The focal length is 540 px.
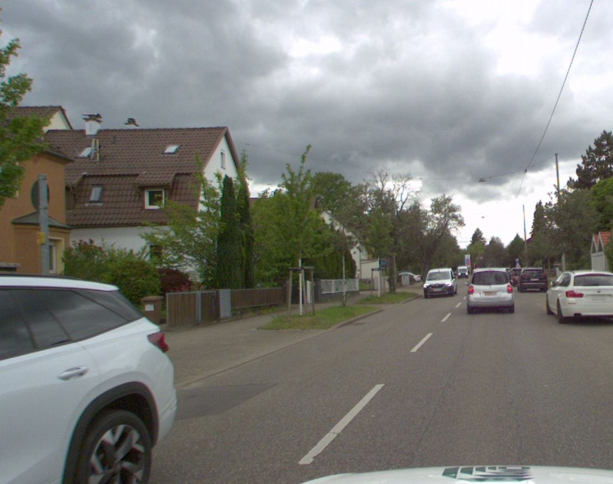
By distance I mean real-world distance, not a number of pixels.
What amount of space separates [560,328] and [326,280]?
1981 cm

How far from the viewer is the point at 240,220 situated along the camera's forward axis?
77.1ft

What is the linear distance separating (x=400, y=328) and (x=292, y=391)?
314 inches

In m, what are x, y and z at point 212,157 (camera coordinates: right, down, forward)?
(-4.72, -4.66, 33.61)

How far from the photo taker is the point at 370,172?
115 ft

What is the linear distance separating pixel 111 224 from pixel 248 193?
978 centimetres

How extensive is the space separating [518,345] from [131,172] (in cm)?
2616

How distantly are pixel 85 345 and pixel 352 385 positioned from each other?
14.1 ft

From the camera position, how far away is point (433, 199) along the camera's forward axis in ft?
177

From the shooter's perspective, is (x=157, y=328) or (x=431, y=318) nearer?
(x=157, y=328)

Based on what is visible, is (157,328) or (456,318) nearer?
(157,328)

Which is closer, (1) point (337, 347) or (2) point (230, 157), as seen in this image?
(1) point (337, 347)

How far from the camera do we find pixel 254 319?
2043 centimetres

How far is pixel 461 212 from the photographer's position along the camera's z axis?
51940 mm

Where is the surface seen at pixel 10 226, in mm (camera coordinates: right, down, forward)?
(-10207, -506, 24307)

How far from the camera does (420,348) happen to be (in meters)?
10.4

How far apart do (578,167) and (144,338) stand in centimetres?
6287

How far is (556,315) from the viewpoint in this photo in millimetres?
15650

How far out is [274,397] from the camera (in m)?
7.49

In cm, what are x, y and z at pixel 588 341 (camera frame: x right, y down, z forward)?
(563, 200, 978)

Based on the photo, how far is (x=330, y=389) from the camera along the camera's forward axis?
752 centimetres

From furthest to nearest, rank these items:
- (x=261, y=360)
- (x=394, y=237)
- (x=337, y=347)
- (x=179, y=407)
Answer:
(x=394, y=237) > (x=337, y=347) > (x=261, y=360) > (x=179, y=407)

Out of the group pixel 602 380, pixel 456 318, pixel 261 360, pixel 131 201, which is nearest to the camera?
pixel 602 380
